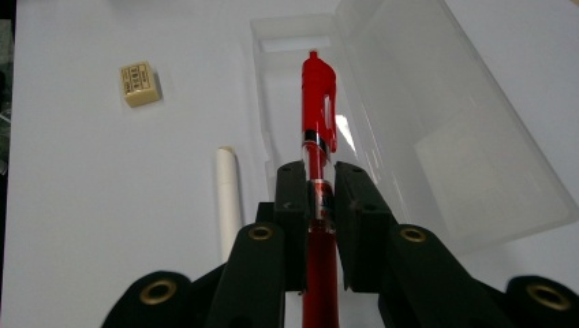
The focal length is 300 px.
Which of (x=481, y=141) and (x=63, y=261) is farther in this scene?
(x=63, y=261)

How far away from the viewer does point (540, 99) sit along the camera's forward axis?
0.23 meters

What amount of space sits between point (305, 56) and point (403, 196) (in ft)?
0.47

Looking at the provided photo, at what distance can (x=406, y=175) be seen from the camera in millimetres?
185

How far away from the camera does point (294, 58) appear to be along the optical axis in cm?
25.3

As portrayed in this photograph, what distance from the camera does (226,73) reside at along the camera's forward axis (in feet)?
0.80

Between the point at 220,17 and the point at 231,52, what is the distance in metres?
0.05

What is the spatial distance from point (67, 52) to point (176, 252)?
0.21m

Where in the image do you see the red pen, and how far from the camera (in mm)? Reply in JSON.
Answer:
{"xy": [318, 116], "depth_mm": 106}

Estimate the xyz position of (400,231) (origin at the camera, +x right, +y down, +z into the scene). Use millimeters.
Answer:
(26, 16, 69)

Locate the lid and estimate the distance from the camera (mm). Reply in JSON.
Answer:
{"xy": [451, 137], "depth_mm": 146}

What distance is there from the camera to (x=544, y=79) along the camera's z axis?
0.24m

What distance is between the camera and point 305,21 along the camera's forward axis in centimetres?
25.8

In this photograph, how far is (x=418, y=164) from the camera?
0.17 m

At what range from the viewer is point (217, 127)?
21.8 cm

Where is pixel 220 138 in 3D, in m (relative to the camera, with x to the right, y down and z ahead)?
(-0.049, -0.018, 0.214)

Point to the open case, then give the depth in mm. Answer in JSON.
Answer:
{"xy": [287, 75], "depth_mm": 243}

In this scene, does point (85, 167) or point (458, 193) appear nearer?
point (458, 193)

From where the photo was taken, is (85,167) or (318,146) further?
(85,167)

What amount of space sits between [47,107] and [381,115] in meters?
0.25
